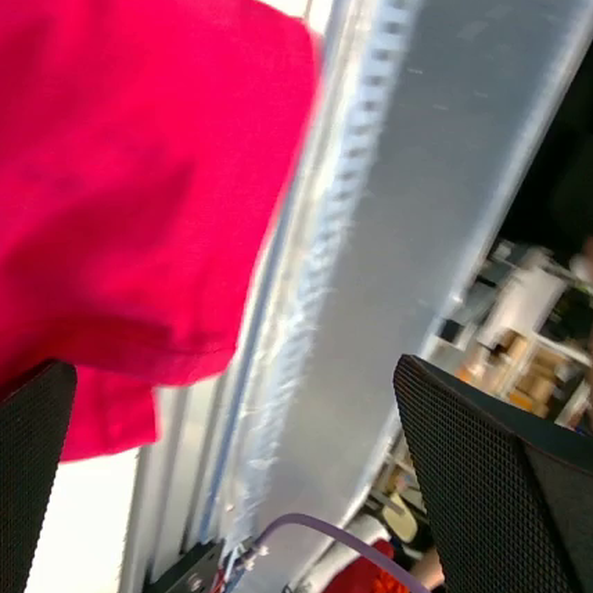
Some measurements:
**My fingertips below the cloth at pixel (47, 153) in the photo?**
yes

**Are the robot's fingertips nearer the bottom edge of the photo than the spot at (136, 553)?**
no

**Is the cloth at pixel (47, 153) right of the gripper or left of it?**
left

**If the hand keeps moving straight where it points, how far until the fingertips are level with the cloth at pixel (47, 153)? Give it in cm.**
1.2 cm

